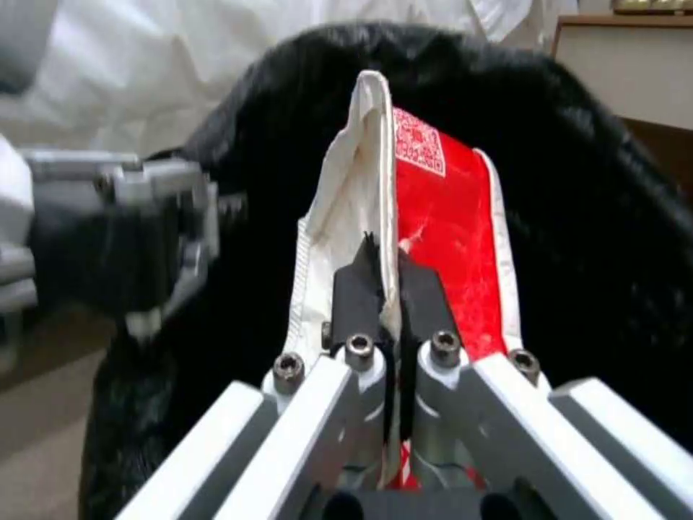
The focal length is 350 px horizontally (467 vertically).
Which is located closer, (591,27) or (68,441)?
(68,441)

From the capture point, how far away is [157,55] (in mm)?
467

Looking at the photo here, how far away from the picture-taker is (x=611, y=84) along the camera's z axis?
850 millimetres

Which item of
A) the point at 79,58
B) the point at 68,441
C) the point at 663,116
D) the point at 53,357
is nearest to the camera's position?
the point at 79,58

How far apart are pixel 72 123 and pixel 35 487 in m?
0.384

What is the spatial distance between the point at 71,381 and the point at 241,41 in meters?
0.539

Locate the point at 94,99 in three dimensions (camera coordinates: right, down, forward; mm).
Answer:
(-324, -156, 446)

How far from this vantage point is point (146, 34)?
0.455m

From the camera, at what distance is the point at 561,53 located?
921 millimetres

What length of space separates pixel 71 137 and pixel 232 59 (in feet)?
0.741

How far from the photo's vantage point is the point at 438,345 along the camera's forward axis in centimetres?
8.9

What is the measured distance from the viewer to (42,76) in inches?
16.32

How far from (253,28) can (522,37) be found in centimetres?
63.4

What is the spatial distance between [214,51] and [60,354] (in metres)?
0.532

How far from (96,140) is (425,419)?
537mm

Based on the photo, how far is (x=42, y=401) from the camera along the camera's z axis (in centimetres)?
59.3

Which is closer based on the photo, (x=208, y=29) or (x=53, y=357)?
(x=208, y=29)

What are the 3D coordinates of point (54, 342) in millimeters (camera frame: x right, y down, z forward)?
(-569, 119, 678)

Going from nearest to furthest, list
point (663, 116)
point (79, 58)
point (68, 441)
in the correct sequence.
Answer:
point (79, 58)
point (68, 441)
point (663, 116)

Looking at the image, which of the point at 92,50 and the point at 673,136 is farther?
the point at 673,136

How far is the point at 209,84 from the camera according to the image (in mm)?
517

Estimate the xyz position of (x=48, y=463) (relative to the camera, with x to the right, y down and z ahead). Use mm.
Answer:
(-444, 225, 519)

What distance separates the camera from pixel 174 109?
0.502 m
